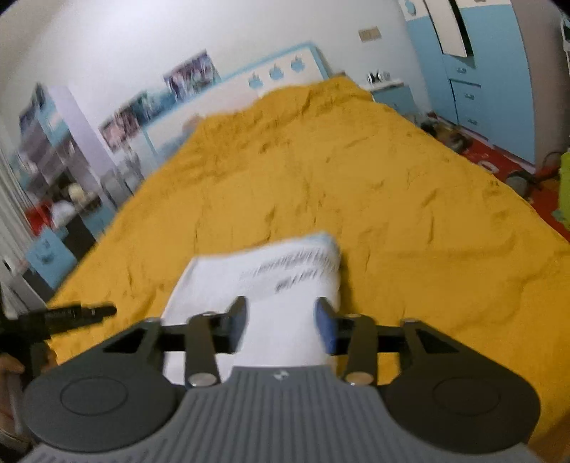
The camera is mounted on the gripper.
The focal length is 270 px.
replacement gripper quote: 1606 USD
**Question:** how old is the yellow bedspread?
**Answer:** Can't tell its age from the photo.

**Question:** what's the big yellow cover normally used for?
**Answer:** covering a bed

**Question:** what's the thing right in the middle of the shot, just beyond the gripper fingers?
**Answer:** a folded white cloth or garment

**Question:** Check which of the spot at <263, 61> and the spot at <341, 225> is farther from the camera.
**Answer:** spot at <263, 61>

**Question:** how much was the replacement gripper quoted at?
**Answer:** 1606 USD

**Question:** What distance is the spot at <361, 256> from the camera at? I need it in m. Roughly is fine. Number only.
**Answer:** 0.4

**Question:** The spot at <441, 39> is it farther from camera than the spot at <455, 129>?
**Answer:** no

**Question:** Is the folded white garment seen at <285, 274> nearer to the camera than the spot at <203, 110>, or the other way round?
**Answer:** folded white garment seen at <285, 274>

